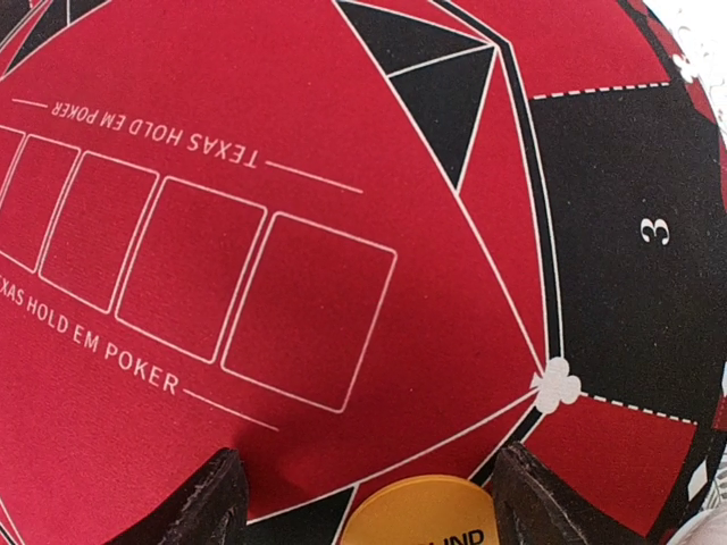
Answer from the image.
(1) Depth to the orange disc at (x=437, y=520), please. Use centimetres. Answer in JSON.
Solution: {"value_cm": 8.9}
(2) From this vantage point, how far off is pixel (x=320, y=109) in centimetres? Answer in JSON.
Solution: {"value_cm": 10.6}
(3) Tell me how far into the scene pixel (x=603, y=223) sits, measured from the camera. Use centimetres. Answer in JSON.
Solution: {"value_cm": 10.5}
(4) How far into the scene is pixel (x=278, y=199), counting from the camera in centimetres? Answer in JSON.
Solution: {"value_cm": 10.3}
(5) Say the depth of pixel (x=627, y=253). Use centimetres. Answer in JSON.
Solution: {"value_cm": 10.4}
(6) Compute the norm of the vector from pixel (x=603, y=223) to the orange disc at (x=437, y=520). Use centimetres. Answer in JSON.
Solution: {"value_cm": 10.0}
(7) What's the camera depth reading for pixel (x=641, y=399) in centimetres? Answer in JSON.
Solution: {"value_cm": 9.9}
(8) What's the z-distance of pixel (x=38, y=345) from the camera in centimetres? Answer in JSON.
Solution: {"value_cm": 9.5}
